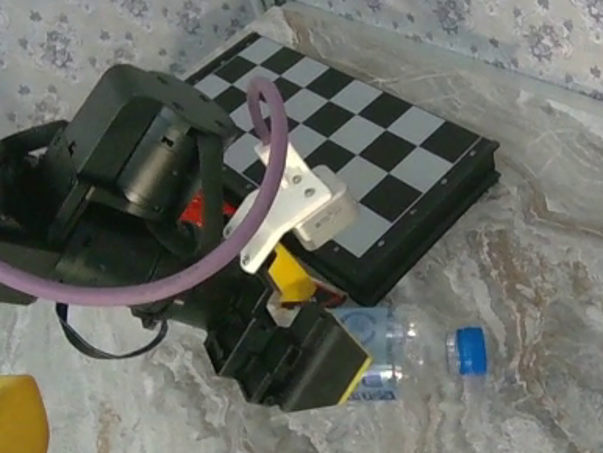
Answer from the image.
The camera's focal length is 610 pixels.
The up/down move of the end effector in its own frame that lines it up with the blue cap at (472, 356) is 21.5 cm down.
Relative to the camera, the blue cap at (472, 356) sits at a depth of 40.8 cm.
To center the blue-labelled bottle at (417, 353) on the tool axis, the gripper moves 6.0 cm to the right and 24.7 cm down.
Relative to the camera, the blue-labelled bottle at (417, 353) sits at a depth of 45.6 cm.
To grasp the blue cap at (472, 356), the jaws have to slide right.
